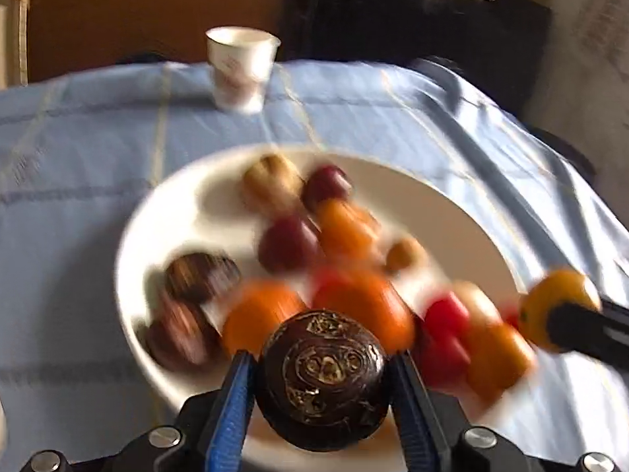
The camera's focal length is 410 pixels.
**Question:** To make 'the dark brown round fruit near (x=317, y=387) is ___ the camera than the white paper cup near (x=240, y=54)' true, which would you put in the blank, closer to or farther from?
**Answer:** Closer to.

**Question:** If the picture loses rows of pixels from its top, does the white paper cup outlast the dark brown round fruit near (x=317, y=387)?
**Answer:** No.

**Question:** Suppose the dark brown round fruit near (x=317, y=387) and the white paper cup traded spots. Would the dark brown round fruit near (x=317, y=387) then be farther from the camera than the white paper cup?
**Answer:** Yes.

